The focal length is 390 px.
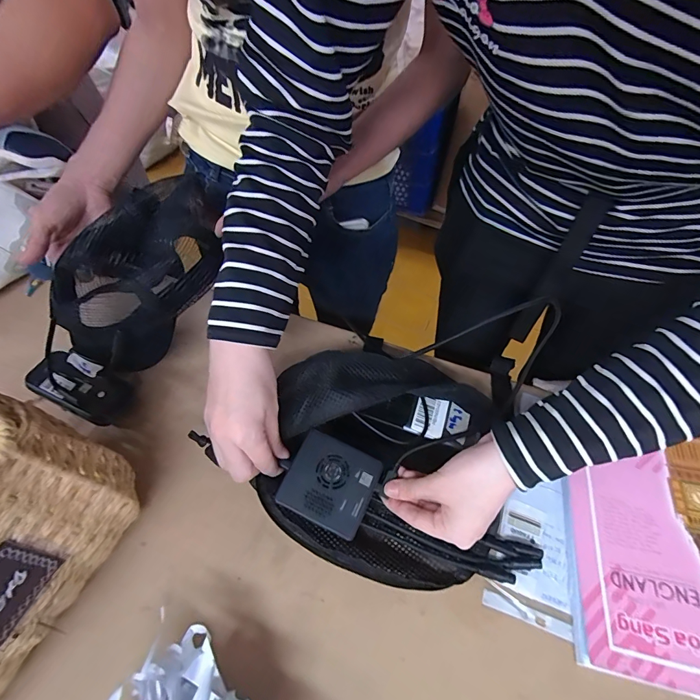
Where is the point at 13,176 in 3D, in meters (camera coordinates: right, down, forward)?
(-0.382, -0.197, 0.446)

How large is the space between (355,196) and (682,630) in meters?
0.556

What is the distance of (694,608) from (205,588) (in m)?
0.415

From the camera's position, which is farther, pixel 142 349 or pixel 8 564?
pixel 142 349

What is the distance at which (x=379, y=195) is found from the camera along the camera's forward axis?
0.545 metres

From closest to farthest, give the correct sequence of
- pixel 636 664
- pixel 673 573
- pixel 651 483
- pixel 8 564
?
pixel 8 564, pixel 636 664, pixel 673 573, pixel 651 483

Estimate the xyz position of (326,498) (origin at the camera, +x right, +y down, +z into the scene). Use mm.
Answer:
(-20, 130, 343)

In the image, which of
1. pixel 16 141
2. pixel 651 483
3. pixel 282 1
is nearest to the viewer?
pixel 282 1

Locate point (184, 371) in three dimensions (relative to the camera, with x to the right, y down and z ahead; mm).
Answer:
(-197, 25, 467)

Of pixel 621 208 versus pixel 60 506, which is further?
pixel 621 208

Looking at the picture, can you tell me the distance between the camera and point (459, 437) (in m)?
0.379

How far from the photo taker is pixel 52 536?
0.279m

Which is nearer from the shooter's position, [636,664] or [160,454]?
[636,664]

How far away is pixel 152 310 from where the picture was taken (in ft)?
1.281

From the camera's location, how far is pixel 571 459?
0.997ft

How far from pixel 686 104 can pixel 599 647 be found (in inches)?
15.26

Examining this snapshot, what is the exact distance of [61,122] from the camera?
546 mm

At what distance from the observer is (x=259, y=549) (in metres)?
0.367

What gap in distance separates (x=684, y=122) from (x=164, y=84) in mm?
532

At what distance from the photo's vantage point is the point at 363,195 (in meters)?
0.538

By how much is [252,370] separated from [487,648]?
0.303 meters

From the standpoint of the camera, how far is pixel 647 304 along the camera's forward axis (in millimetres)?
452

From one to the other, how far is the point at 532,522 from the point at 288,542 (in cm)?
23.8
